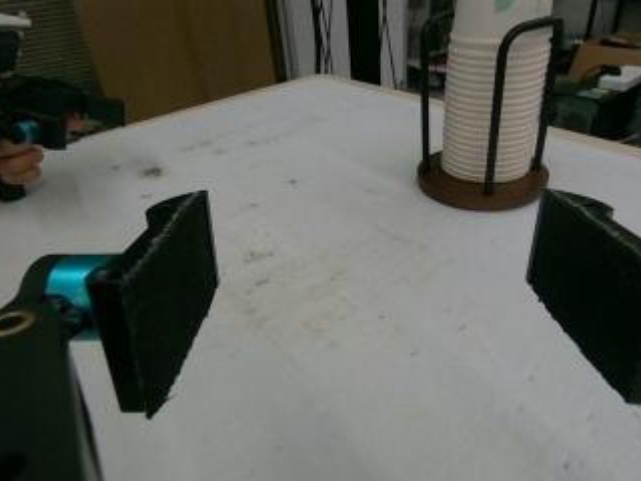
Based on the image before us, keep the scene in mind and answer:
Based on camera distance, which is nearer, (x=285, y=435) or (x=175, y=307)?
(x=175, y=307)

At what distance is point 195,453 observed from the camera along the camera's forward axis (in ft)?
0.63

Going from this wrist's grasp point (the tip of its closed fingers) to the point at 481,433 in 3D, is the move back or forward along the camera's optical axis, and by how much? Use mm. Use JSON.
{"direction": "forward", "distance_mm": 71}

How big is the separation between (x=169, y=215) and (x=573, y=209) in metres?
0.09

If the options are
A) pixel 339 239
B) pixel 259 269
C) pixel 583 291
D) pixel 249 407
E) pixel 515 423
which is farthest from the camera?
pixel 339 239

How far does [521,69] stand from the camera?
0.29 m

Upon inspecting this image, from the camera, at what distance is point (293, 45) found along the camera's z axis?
199.0 cm

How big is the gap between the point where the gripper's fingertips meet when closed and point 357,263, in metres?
0.18

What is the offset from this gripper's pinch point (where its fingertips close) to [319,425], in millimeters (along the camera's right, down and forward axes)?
(-14, 77, 84)

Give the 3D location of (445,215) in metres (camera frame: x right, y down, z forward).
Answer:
(0.096, -0.019, 0.328)

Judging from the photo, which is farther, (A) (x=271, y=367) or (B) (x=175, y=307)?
(A) (x=271, y=367)

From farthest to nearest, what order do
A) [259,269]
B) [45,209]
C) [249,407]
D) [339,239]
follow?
[45,209] > [339,239] > [259,269] > [249,407]

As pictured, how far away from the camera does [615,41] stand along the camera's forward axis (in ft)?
7.46

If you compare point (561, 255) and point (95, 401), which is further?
point (95, 401)

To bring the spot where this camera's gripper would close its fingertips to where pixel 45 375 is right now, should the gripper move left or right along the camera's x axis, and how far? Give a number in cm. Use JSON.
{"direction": "left", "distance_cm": 4.9}

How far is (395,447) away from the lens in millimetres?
182

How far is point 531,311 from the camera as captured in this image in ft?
0.78

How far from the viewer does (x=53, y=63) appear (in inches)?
71.86

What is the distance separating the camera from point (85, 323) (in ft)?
0.26

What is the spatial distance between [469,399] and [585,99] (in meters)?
1.48

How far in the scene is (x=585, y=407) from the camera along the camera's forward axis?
0.611ft

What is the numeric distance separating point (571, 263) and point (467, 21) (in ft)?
0.84

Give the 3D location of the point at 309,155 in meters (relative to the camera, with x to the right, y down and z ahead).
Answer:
(-0.011, -0.088, 0.452)

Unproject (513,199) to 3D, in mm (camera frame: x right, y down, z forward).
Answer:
(146, -31, 321)

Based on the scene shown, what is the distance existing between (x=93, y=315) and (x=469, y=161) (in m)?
0.31

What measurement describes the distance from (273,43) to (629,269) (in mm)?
2148
